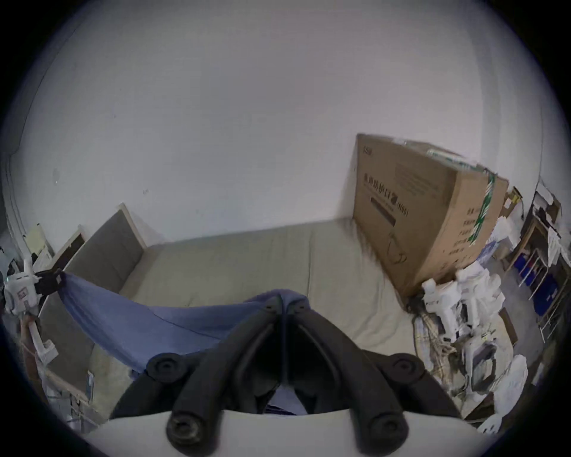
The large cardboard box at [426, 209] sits 393 millimetres from the camera.
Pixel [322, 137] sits 747 millimetres from the camera.
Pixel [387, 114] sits 661 millimetres from the camera.
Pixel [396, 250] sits 582 millimetres from the camera.
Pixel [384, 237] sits 670 millimetres from the camera.
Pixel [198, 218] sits 945 millimetres from the camera.
